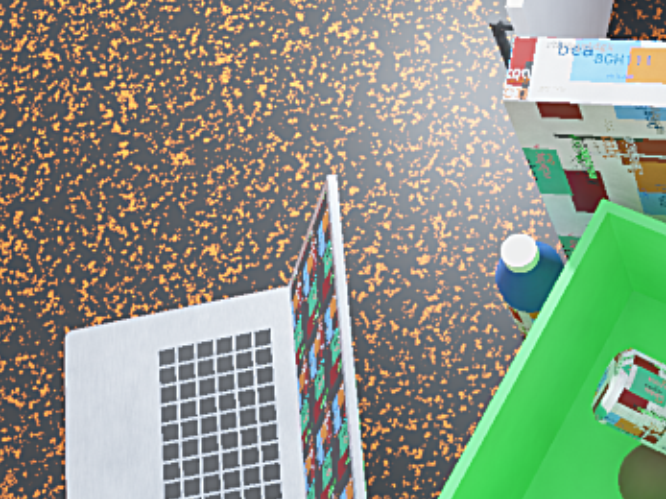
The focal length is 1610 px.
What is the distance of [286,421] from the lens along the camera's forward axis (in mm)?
1489

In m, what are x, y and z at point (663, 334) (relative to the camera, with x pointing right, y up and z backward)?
(0.295, -0.076, -1.424)

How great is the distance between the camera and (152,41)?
1.730m

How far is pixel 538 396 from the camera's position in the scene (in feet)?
4.372

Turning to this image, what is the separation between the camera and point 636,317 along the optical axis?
1.439m

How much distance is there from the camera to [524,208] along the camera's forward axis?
1.521m

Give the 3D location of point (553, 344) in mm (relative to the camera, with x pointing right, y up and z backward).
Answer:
(181, -78, -1316)

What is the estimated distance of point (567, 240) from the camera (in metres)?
1.433

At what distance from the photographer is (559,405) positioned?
4.565 ft

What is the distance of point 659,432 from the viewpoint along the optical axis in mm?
1276

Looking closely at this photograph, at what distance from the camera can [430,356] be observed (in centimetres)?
148.7

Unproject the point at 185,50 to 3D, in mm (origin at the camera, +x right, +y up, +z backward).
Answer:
(-153, 207, -1713)
